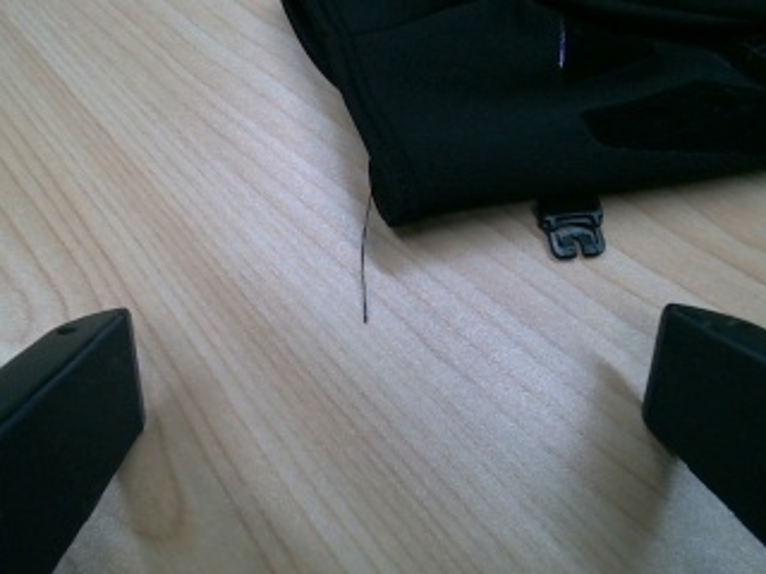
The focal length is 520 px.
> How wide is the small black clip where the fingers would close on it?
1.2 centimetres wide.
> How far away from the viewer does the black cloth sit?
The camera is 11.9 centimetres from the black cloth.
